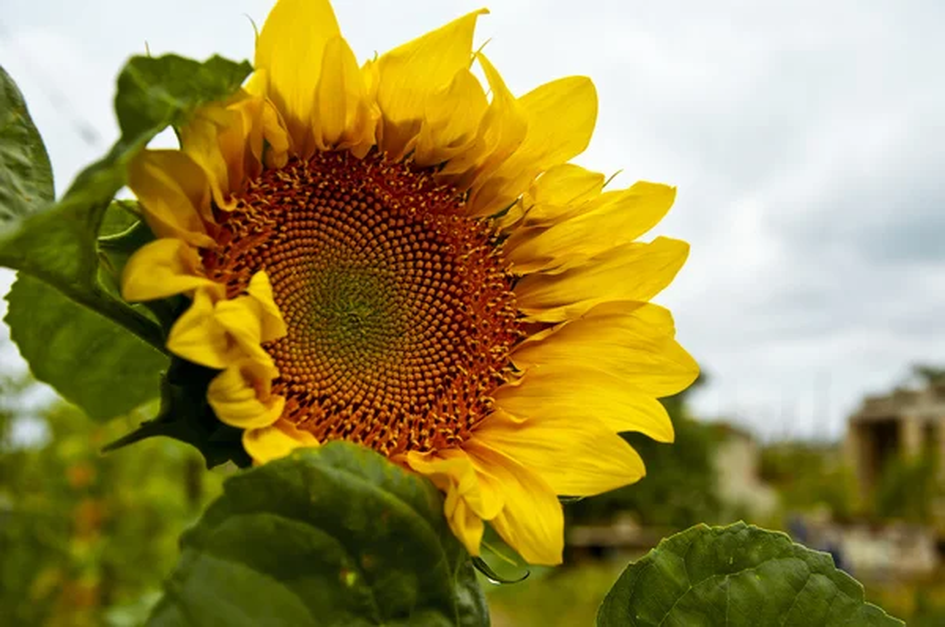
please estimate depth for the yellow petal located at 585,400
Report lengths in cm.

About 57.9 centimeters from the camera.

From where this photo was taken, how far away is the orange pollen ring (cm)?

58.5 centimeters from the camera.

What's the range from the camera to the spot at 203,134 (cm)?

Around 56.4 centimeters.

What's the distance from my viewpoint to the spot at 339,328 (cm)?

Somewhere near 57.9 centimeters.

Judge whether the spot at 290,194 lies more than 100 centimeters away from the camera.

no

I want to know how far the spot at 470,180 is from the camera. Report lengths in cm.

58.6 centimeters.

